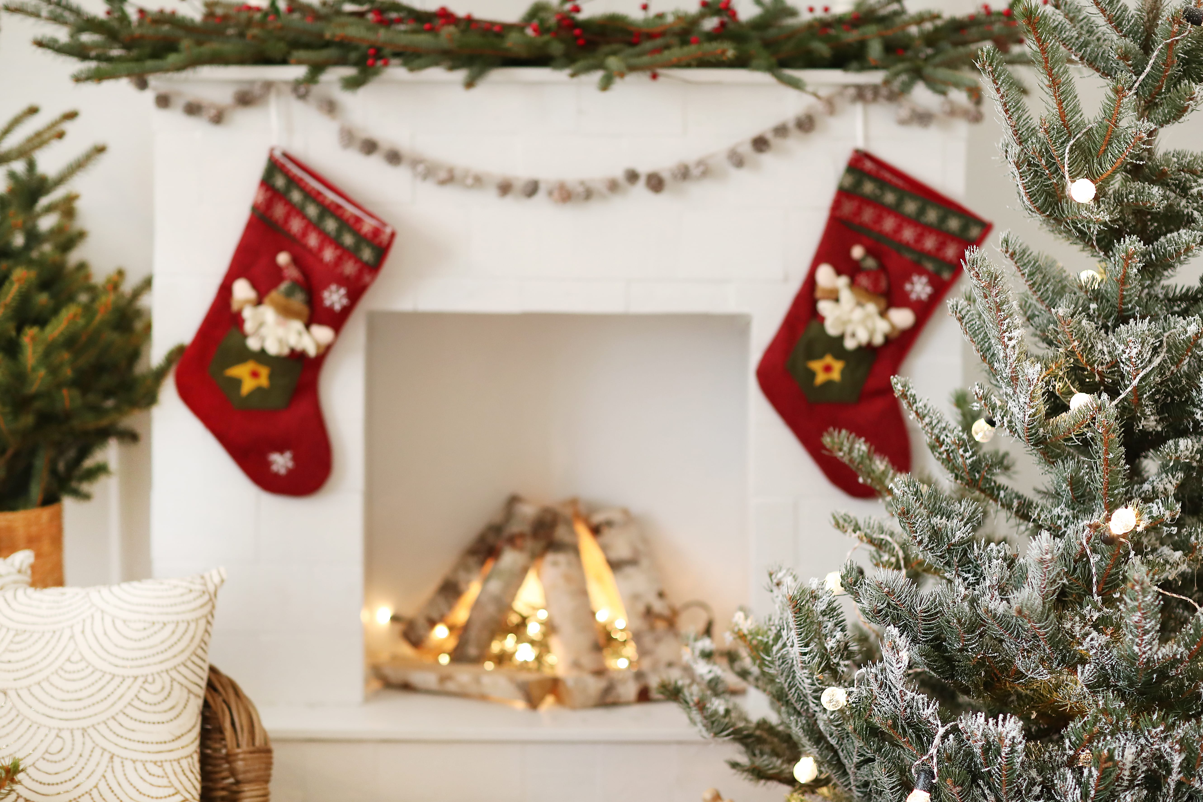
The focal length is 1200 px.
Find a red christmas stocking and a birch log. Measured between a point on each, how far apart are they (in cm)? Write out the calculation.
Red christmas stocking: at (282, 325), depth ≈ 153.8 cm
Birch log: at (467, 682), depth ≈ 168.2 cm
Offset across the image ≈ 53.8 cm
Depth offset = 168.2 − 153.8 = 14.4 cm
Total distance = √(offset across the image² + depth offset²) = √(53.8² + 14.4²) = 55.7 cm
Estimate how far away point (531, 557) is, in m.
1.761
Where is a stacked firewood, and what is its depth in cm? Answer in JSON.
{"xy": [557, 618], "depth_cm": 171.9}
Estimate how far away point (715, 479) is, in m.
1.831
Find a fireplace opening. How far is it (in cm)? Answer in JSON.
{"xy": [552, 450], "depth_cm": 183.7}
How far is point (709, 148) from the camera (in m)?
1.559
